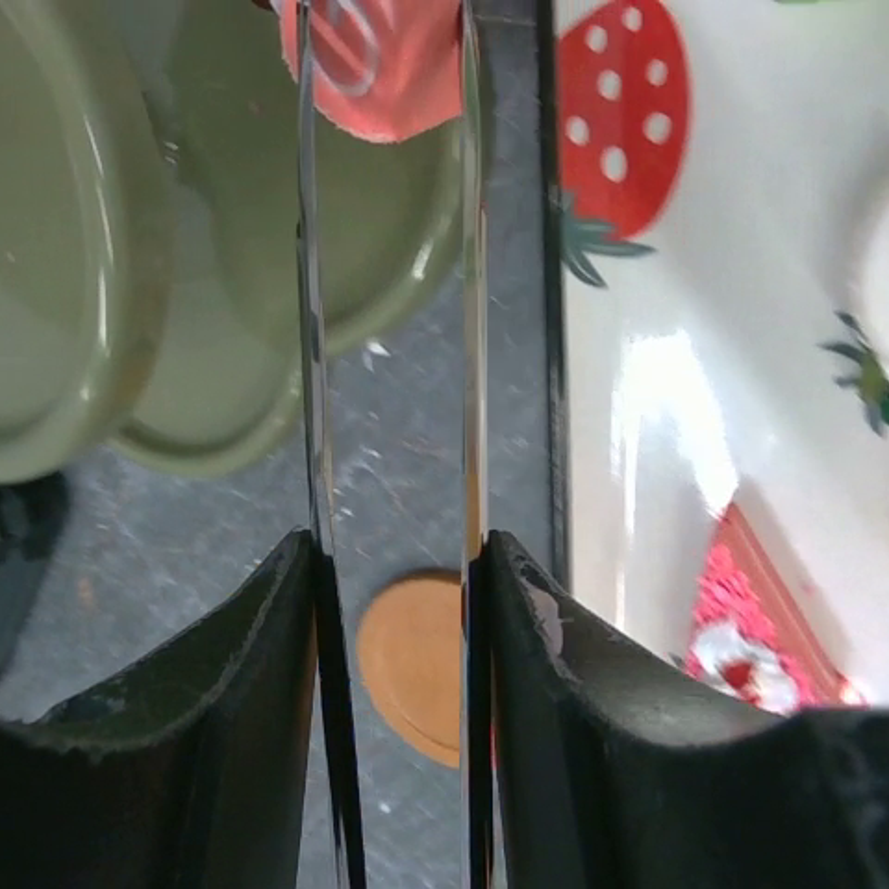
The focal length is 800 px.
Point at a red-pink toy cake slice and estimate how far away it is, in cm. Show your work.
Location: (378, 60)
Opposite edges: (315, 71), (462, 71)
Apparent size = 462 - 315 = 147 px
Physical size ~ 2.9 cm
Distance from the camera = focal length * physical size / apparent size = 800 * 2.9 / 147 = 15.8 cm
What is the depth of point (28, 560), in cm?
41.7
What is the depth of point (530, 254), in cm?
26.4
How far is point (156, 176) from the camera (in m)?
0.169
